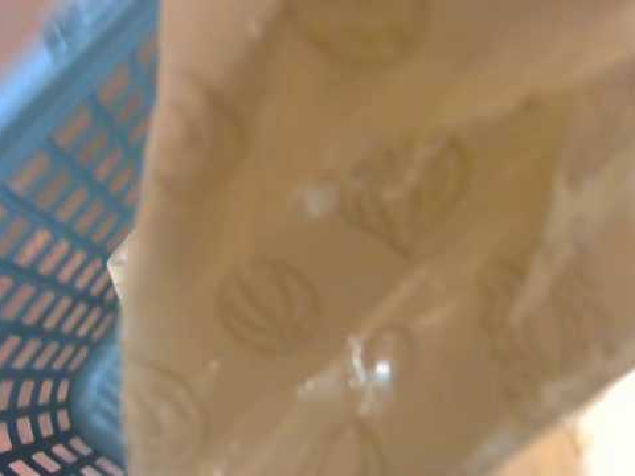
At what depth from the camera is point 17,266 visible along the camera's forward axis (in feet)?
1.01

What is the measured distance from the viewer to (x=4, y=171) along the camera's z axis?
26.0 centimetres

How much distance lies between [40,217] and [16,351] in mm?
122

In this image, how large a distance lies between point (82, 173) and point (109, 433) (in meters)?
0.24

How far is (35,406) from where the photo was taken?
390 millimetres

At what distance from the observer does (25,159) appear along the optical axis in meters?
0.27

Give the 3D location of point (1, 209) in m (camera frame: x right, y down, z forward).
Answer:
(-0.193, -0.018, 0.273)

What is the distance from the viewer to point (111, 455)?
400 mm

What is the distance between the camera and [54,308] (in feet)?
1.19

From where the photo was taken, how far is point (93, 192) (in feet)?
1.09

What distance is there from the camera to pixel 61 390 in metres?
0.41

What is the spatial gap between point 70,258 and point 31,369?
0.11 meters

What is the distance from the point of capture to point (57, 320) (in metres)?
0.37

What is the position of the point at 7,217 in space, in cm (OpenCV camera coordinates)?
(-19.4, -1.3, 27.9)

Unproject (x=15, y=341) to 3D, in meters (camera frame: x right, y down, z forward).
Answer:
(-0.232, 0.080, 0.341)
